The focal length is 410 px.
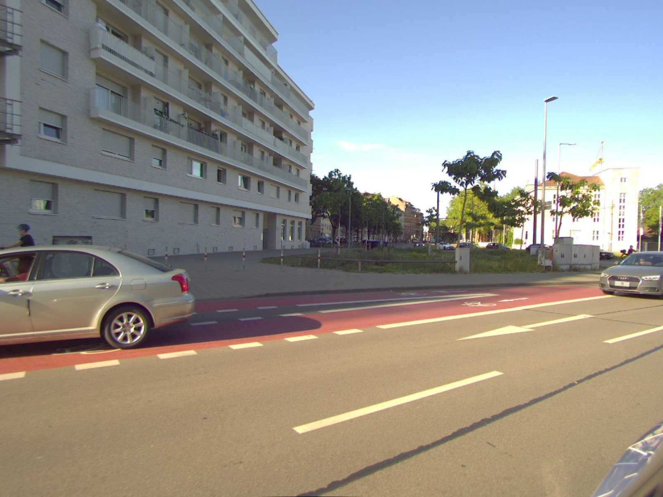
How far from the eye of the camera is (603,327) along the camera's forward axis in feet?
26.2

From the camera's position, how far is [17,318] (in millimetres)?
5229

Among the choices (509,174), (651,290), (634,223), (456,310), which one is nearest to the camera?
(456,310)

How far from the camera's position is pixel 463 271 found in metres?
19.1

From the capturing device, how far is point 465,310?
32.4 feet

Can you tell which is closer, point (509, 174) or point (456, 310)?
point (456, 310)

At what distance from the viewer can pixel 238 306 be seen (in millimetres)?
9822

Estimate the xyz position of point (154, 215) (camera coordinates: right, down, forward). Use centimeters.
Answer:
(-1106, -195, 2516)

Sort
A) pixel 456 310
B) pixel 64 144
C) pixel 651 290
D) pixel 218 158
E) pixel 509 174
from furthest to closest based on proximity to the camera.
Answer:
pixel 218 158, pixel 509 174, pixel 64 144, pixel 651 290, pixel 456 310

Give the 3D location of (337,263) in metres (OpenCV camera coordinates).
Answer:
(0.26, 0.70, 20.00)

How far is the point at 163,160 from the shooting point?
82.0 feet

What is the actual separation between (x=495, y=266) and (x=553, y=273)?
253 centimetres

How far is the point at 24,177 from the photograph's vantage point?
16742mm

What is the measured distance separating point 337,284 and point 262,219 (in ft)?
104

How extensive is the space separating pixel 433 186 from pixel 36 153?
63.7ft

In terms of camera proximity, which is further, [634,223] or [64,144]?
[634,223]

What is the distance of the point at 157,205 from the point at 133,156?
3705 mm

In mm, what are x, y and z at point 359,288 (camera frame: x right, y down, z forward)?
(911, 1256, 13534)

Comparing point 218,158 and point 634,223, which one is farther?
point 634,223

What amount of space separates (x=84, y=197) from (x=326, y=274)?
42.4 ft

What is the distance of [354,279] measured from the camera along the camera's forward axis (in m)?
15.3

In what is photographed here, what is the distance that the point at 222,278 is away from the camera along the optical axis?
14.3m

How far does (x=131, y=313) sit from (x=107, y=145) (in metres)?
18.2
